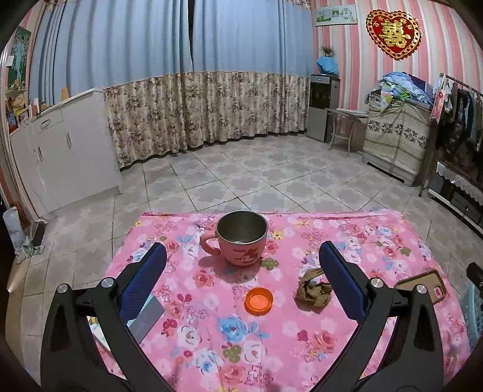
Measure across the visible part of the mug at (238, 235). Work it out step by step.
True span: about 8.1 cm
Edge pixels: (215, 227), (264, 246)
Apparent span = sqrt((264 - 215)^2 + (246 - 227)^2) = 53 px
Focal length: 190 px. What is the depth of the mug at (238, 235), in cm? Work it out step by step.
Depth = focal length * true span / apparent span = 190 * 8.1 / 53 = 29.0 cm
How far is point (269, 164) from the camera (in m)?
1.80
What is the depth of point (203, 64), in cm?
174.7
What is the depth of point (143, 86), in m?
1.54
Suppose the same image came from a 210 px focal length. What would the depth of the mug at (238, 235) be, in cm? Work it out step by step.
Depth = focal length * true span / apparent span = 210 * 8.1 / 53 = 32.1 cm
